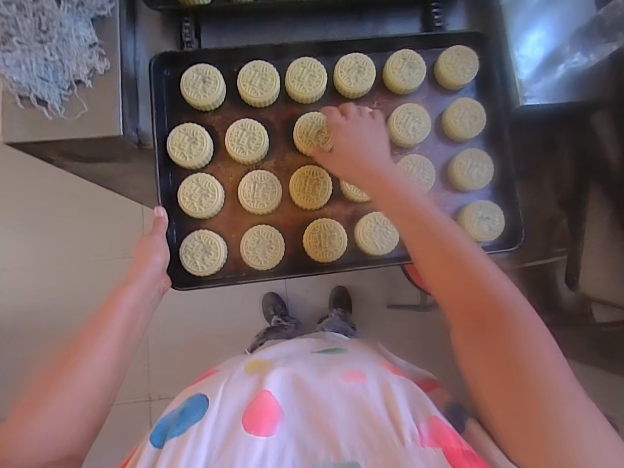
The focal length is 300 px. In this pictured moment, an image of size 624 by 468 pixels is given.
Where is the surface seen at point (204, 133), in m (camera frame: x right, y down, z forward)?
(-0.177, -0.165, 0.490)

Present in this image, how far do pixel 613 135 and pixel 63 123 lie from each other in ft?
3.355

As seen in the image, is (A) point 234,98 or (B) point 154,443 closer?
(B) point 154,443

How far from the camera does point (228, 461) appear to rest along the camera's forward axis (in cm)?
20.9

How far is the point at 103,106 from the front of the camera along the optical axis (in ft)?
1.496

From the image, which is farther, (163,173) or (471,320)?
(163,173)

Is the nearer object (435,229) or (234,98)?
(435,229)

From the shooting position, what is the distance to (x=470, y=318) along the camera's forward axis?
287mm

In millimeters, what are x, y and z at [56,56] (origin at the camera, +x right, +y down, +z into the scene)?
(-385, -268, 448)

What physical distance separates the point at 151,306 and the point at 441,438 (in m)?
0.369

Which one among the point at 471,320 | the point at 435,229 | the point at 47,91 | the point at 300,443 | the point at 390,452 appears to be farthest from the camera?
the point at 47,91

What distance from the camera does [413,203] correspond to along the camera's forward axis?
362mm

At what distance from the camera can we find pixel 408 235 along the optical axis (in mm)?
367

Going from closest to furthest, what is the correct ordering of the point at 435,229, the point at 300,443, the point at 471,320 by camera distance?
the point at 300,443, the point at 471,320, the point at 435,229

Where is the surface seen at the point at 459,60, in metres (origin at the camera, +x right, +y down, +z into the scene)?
(0.258, -0.304, 0.519)

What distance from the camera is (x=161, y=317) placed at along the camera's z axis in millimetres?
1301

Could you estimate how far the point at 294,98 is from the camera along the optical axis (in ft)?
1.706

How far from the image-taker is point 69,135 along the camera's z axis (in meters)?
0.443

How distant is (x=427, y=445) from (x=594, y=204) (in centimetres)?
77.4

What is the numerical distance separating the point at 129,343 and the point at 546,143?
99.5cm

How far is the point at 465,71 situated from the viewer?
0.515 metres

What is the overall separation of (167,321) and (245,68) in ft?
3.839

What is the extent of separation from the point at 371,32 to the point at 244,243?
0.461 meters
